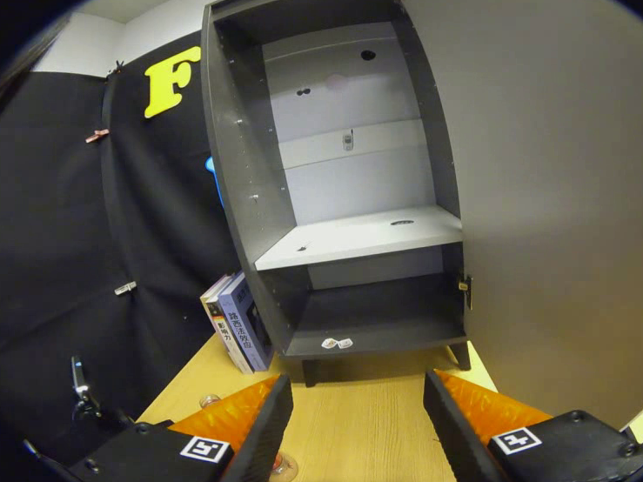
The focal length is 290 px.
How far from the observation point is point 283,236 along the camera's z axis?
535mm

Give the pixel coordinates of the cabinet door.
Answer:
(575,194)

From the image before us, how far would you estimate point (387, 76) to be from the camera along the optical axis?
1.684ft

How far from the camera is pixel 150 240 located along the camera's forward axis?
830 mm

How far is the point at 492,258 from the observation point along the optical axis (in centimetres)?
28.7

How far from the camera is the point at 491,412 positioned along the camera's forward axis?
0.075m

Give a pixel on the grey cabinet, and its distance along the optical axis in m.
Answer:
(349, 194), 0.587 m

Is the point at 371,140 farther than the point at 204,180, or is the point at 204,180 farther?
the point at 204,180

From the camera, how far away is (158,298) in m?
0.867

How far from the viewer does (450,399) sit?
9.2cm

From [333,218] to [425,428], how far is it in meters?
0.506

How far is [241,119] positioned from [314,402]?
611 millimetres

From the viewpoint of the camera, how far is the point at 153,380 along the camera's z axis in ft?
2.680

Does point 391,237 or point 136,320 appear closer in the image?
point 391,237

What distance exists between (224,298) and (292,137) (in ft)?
1.347

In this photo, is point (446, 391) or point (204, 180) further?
point (204, 180)

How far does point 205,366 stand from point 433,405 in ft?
2.288

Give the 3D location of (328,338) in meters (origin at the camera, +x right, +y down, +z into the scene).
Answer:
(0.010, 0.206, 0.491)

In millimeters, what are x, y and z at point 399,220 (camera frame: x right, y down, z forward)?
(138, -42, 479)
